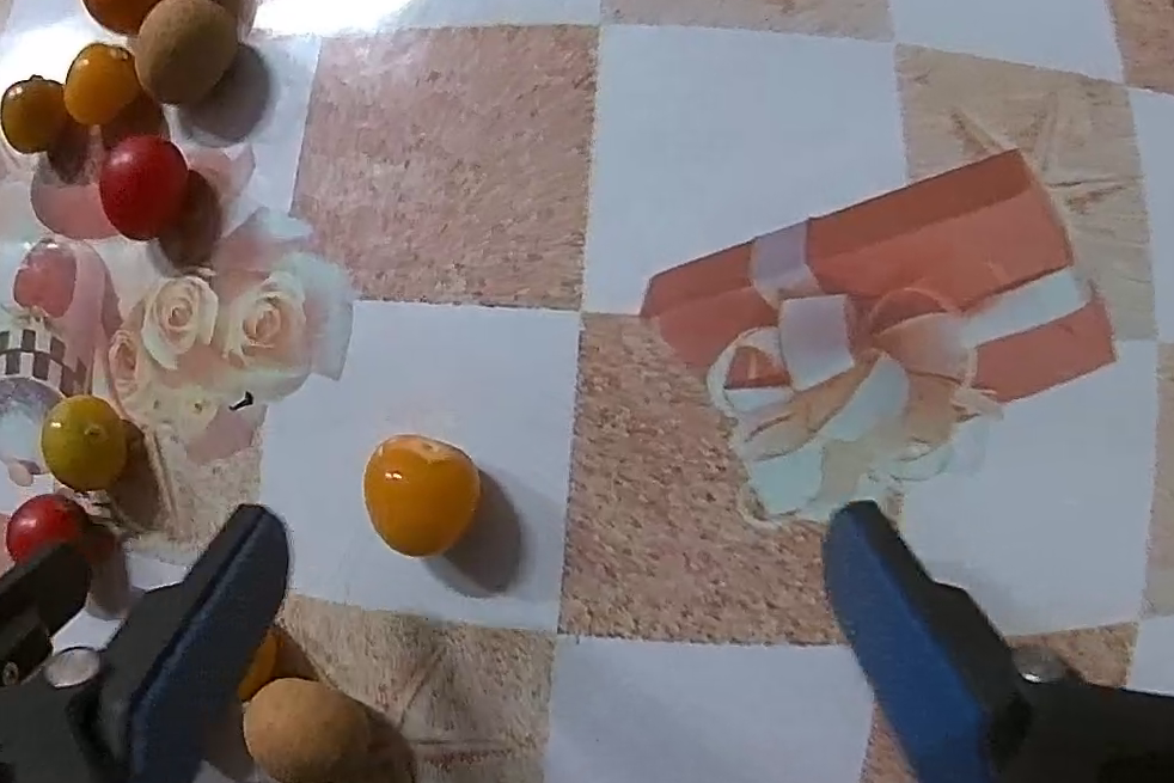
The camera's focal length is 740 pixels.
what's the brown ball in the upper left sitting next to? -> It's next to small orange fruits, with a red one just below them.
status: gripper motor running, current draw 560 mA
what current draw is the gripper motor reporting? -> 560 mA
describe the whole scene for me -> Small round red, orange and yellow-green fruits and a couple of brown balls are scattered on a checkered printed surface, mostly on the left. The print includes white roses and a red gift box with a pale ribbon. Two dark gripper fingers with blue pads reach in from the bottom.
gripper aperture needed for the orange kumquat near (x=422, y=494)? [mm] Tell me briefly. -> Measured across, the orange kumquat near (x=422, y=494) comes to 22 mm.
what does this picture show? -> An open gripper over a checkered printed surface with small colorful round fruits and brown balls on it.
